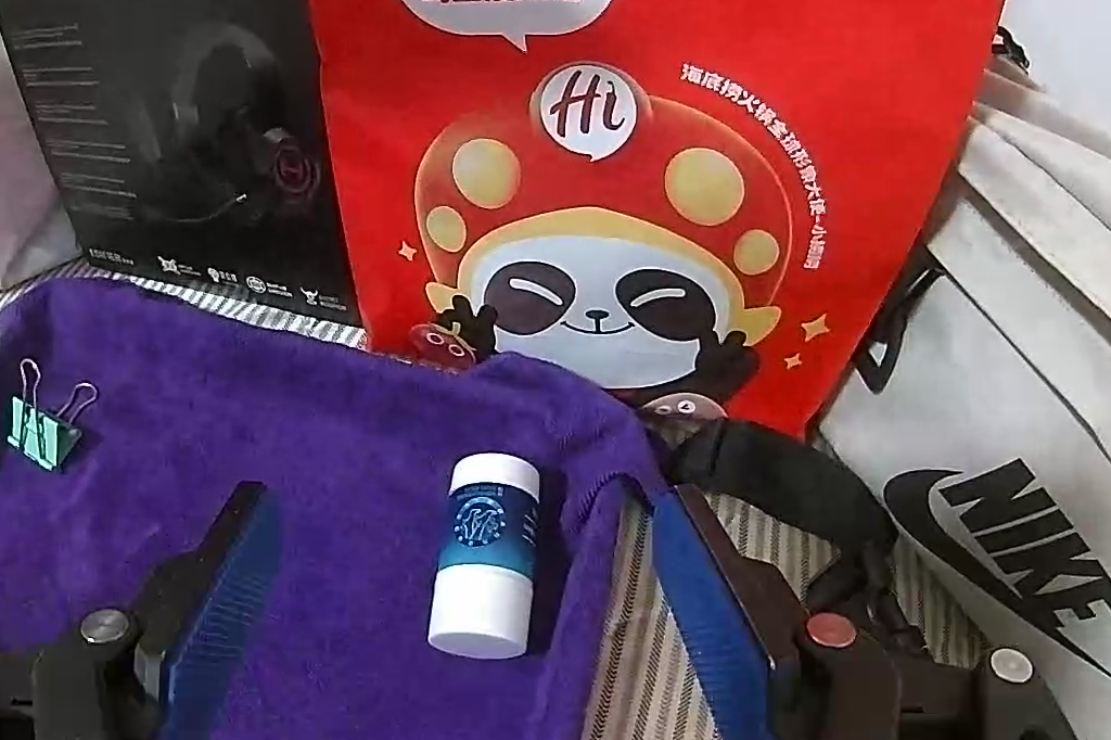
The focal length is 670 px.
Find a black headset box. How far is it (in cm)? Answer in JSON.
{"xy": [181, 103], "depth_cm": 27.8}
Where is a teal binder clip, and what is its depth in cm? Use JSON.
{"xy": [40, 430], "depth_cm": 28.3}
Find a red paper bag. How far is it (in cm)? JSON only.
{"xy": [626, 103], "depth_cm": 20.6}
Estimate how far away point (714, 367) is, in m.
0.27
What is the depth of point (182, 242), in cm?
34.9
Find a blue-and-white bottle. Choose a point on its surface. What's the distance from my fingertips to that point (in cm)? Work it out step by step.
Where the fingertips would meet: at (473, 503), depth: about 12.9 cm
Blue-and-white bottle: at (488, 556), depth: about 22.8 cm
Forward = object depth - fingertip depth = 22.8 - 12.9 = 9.9 cm
Right of the fingertips: about 0.6 cm
Down from the fingertips: about 4.8 cm
Distance = sqrt(forward^2 + right^2 + down^2) = sqrt(9.9^2 + 0.6^2 + 4.8^2) = 11.0 cm
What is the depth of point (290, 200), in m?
0.30
